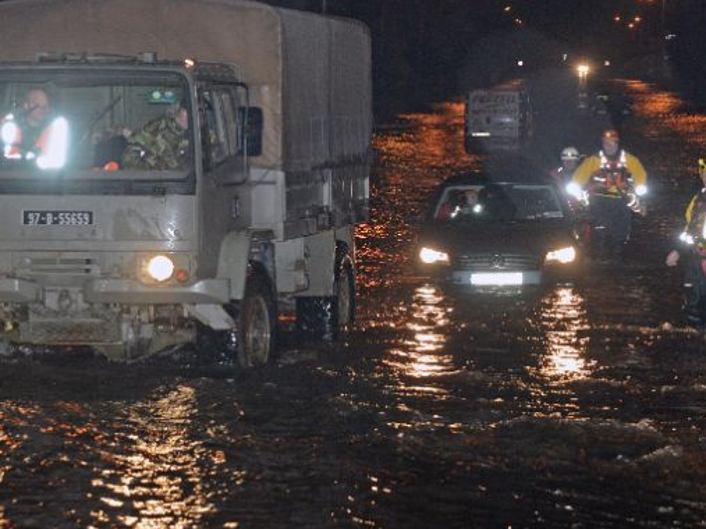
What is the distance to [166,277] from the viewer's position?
12.0 m

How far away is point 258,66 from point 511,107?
38.0 metres

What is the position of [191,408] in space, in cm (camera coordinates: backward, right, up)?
(-1141, -107, -96)

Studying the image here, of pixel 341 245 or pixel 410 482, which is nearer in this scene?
pixel 410 482

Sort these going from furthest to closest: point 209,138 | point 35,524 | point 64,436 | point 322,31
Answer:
point 322,31 → point 209,138 → point 64,436 → point 35,524

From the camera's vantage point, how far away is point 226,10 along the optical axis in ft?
43.7

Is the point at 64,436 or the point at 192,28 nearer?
the point at 64,436

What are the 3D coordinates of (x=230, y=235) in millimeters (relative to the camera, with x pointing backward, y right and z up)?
(-12646, -904, 211)

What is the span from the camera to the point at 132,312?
40.6 feet

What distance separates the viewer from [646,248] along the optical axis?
80.5 feet

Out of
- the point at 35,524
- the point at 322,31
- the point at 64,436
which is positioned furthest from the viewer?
the point at 322,31

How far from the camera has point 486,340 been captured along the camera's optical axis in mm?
15374

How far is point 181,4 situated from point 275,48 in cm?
82

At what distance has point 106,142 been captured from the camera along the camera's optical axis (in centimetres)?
1227

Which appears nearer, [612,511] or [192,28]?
[612,511]

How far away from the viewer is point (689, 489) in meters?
9.22

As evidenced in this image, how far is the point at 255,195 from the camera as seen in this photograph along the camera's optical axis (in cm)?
1338

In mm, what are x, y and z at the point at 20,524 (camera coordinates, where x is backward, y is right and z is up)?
(-8101, -1569, -1224)

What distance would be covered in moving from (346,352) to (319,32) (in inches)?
109

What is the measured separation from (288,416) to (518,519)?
10.1 feet

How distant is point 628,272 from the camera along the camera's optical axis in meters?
21.2

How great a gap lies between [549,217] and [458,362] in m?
6.30

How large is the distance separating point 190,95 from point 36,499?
4211mm
